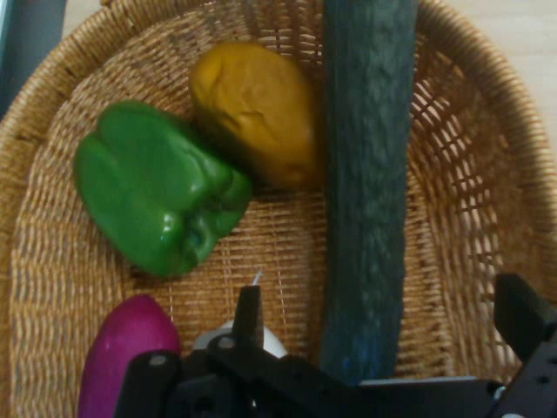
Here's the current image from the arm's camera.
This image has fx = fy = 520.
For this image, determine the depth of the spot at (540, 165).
Roughly 20.8 cm.

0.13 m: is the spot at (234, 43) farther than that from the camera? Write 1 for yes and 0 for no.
1

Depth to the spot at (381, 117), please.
Roughly 20.8 cm.

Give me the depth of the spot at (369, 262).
Roughly 21.8 cm.

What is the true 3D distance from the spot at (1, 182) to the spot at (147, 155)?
Roughly 7.4 cm.

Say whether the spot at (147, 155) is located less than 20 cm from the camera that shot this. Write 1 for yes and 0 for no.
0

